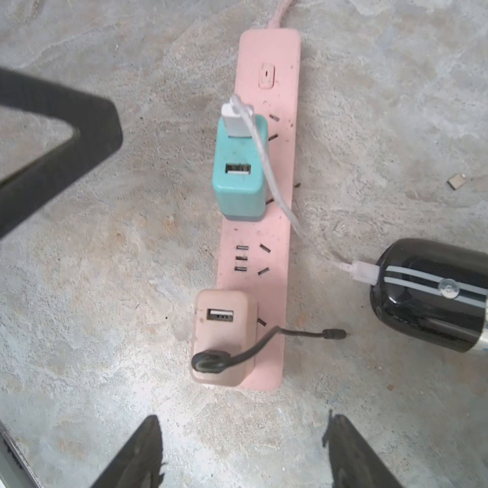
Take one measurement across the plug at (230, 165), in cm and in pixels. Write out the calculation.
Real span ≈ 2.6 cm
Endpoints: (213, 165), (261, 165)
Span in the image = 261 - 213 = 48 px
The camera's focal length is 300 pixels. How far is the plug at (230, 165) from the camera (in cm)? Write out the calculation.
Distance = focal length · real span / span in the image = 300 · 2.6 / 48 = 16.2 cm
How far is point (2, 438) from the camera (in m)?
0.21
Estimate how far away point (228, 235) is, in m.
0.20
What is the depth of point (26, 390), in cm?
21.5
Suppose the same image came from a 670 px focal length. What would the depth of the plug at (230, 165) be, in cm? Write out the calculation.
Distance = focal length · real span / span in the image = 670 · 2.6 / 48 = 36.3 cm
